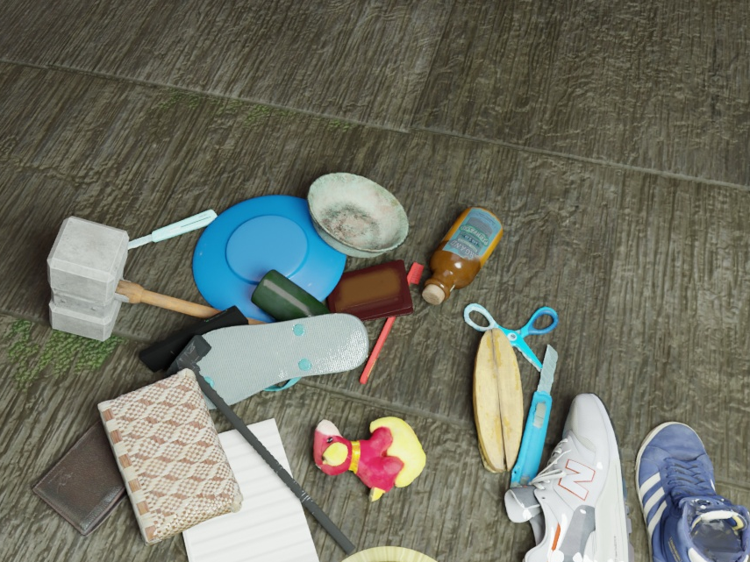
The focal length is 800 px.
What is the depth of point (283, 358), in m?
1.00
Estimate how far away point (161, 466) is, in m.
0.94
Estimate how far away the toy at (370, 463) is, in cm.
97.1
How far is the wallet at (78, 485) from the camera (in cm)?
98.4
